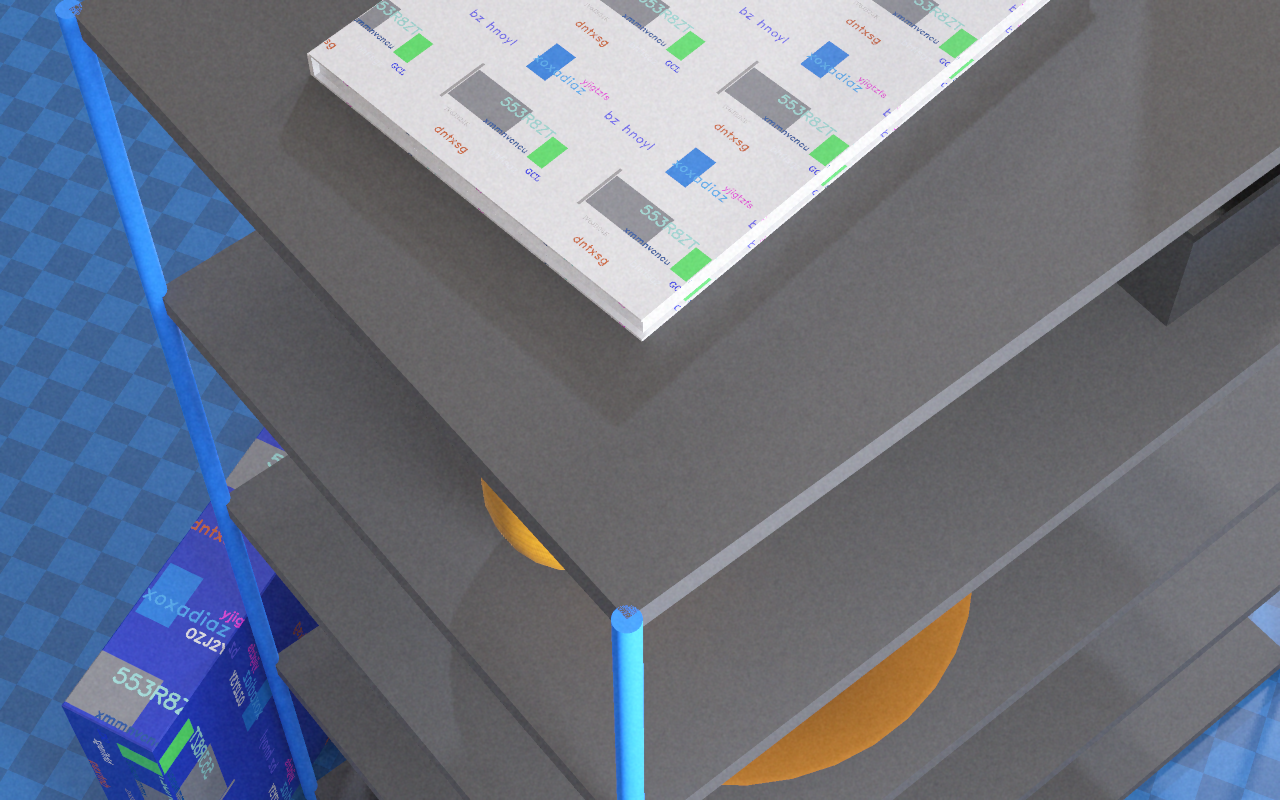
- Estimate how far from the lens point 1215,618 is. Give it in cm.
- 113.3 cm
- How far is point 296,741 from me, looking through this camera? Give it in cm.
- 119.4 cm
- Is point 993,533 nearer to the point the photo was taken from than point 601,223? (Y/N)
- N
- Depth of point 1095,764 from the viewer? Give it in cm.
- 125.7 cm
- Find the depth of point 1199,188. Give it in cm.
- 69.2 cm
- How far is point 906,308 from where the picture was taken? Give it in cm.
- 66.8 cm
